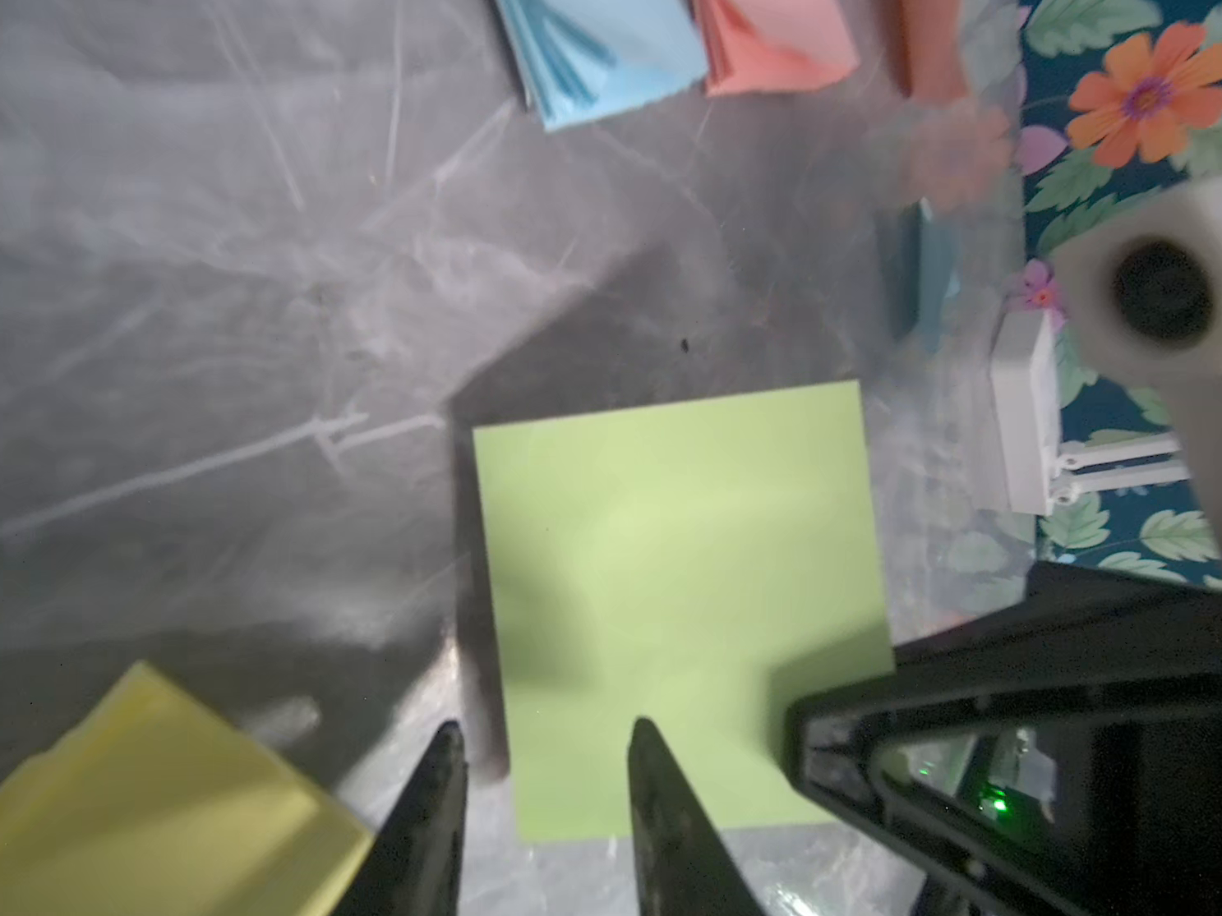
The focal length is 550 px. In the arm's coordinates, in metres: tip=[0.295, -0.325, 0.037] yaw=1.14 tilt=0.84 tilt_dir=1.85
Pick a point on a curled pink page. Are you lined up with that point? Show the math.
Curled pink page: at (781, 47)
Going straight down, the gripper lands at: (545, 740)
Offset right in the picture ~ 0.092 m
Offset up in the picture ~ 0.161 m
Picture right, in the arm's axes = (cos(yaw), sin(yaw)) = (cos(1.14), sin(1.14)) = (0.418, 0.909)
Picture up, in the arm's axes = (-sin(yaw), cos(yaw)) = (-0.909, 0.418)
Move = offset right * picture right + offset up * picture up = 0.092 * (0.418, 0.909) + 0.161 * (-0.909, 0.418) = (-0.108, 0.151) m
Target = tip + move = (0.295, -0.325) + (-0.108, 0.151) = (0.187, -0.174) m
Distance to move = sqrt((-0.108)**2 + 0.151**2) = 0.186 m
Lined up (within 0.02 m)? 0.186 >= 0.02, so no
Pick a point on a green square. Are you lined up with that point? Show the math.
Green square: at (689, 581)
Going straight down, the gripper lands at: (545, 740)
Offset right in the picture ~ 0.019 m
Offset up in the picture ~ 0.026 m
Picture right, in the arm's axes = (cos(yaw), sin(yaw)) = (cos(1.14), sin(1.14)) = (0.418, 0.909)
Picture up, in the arm's axes = (-sin(yaw), cos(yaw)) = (-0.909, 0.418)
Move = offset right * picture right + offset up * picture up = 0.019 * (0.418, 0.909) + 0.026 * (-0.909, 0.418) = (-0.016, 0.028) m
Target = tip + move = (0.295, -0.325) + (-0.016, 0.028) = (0.279, -0.297) m
Distance to move = sqrt((-0.016)**2 + 0.028**2) = 0.032 m
Lined up (within 0.02 m)? 0.032 >= 0.02, so no
